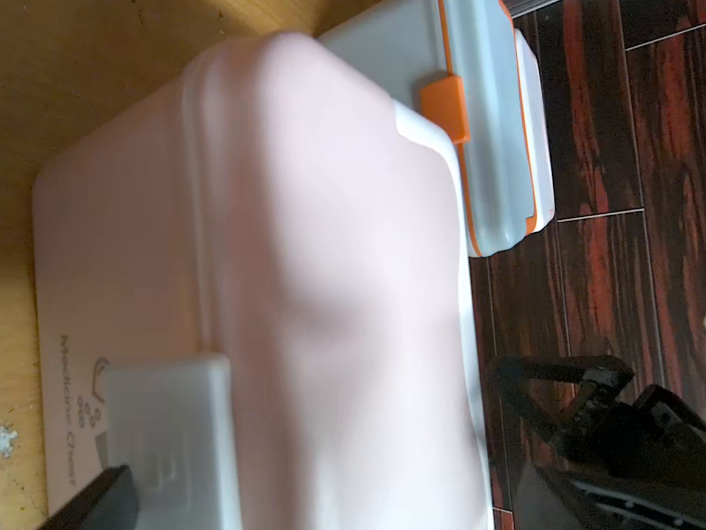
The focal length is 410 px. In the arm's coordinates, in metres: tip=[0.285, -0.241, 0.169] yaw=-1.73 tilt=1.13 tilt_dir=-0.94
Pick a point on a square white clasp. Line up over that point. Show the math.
Square white clasp: pixel (173, 455)
Going straight down, the gripper lands at: (320, 488)
Error right in the image ≈ -0.017 m
Error up in the image ≈ 0.005 m
Image right, in the arm's axes = (cos(yaw), sin(yaw)) = (cos(-1.73), sin(-1.73)) = (-0.159, -0.987)
Image up, in the arm's axes = (-sin(yaw), cos(yaw)) = (0.987, -0.159)
Move = error right · image right + error up · image up = -0.017 · (-0.159, -0.987) + 0.005 · (0.987, -0.159) = (0.008, 0.016) m
New position = tip + move = (0.285, -0.241) + (0.008, 0.016) = (0.293, -0.225) m
Distance to move = √(0.008² + 0.016²) = 0.018 m
Already lined up (within 0.02 m)? 0.018 < 0.02, so yes
